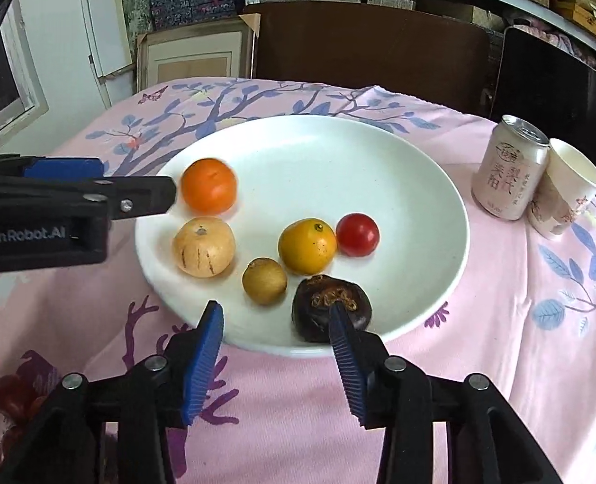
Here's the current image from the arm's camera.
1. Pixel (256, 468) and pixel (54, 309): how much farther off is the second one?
5.5 centimetres
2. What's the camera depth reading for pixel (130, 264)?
20.6 centimetres
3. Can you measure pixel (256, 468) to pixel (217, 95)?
48.7 centimetres
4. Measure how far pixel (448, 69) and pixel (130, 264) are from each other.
101.7 centimetres
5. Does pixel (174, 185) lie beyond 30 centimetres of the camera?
no
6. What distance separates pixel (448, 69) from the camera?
74.5 centimetres
